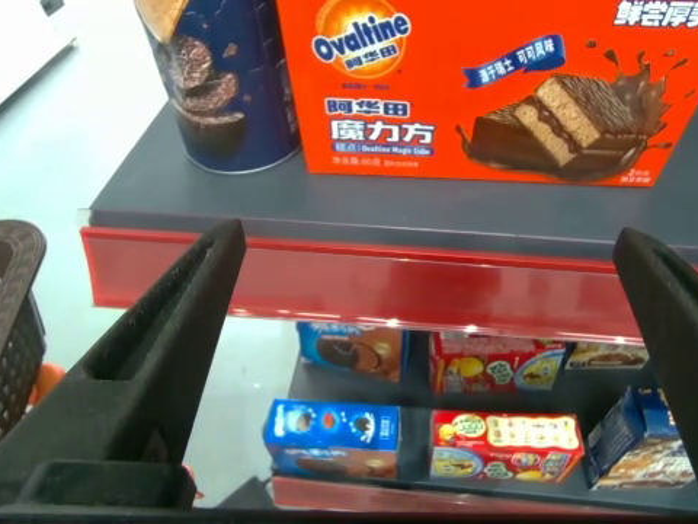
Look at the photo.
Relative to the camera, the point at (167,302) sits at a depth of 0.101m.
The camera's distance to the point at (117,446) comes out to 0.072m.
The range from the camera to the point at (198,265) is 0.113m.
Along the camera's viewing axis, the point at (307,270) is 0.232m out.
The point at (525,37) lies at roughly 0.186m from the camera.
The camera is separated from the point at (354,358) by 0.602m.
In camera coordinates, the point at (599,124) has a depth of 0.208m.
